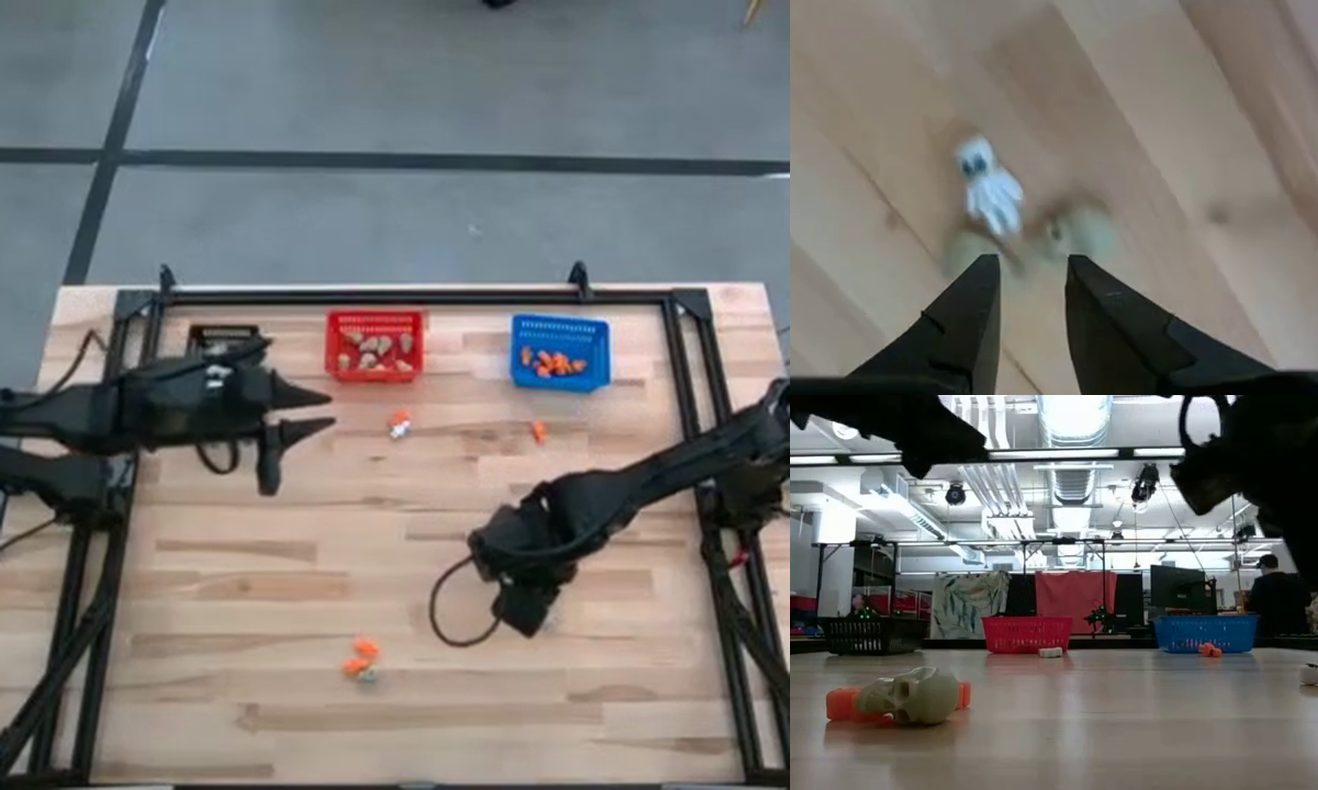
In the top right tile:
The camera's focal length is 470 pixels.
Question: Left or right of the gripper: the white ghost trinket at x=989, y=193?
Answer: That's left.

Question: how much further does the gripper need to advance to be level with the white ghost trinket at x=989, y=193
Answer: Approximately 54 millimeters.

